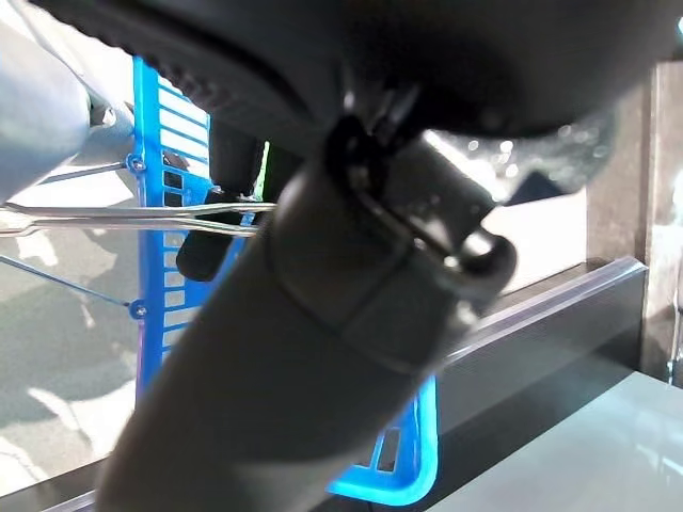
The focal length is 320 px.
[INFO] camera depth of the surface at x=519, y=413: 0.680 meters
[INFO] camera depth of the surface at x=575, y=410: 0.772 meters
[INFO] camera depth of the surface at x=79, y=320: 0.454 meters
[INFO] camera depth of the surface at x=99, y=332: 0.465 meters
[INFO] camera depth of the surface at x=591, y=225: 0.873 meters
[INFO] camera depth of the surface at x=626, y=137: 0.743 meters
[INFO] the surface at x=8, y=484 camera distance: 0.442 meters
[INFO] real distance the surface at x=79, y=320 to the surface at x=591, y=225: 1.145 meters
